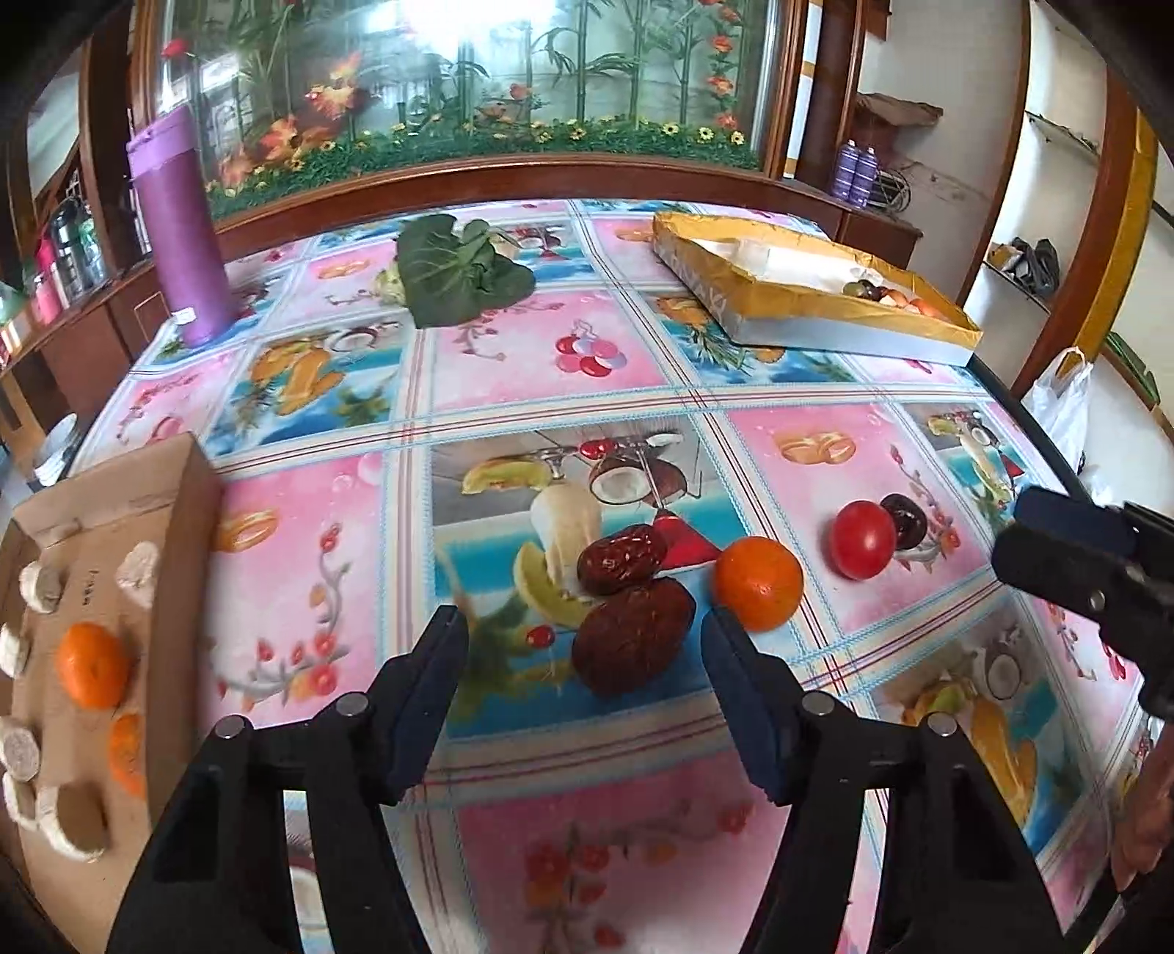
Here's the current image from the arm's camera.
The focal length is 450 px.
What is the longest measurement of the dark date at pixel (633, 634) (mm)? Don't use digits.
Answer:
forty-three millimetres
Which is farther away in this picture, the cardboard box at pixel (760, 312) or the dark date at pixel (633, 634)?
Answer:
the cardboard box
Give the 3D distance separating the dark date at pixel (633, 634) and the cardboard box at pixel (760, 312). Use mm. Don't use digits.
Answer:
two hundred sixteen millimetres
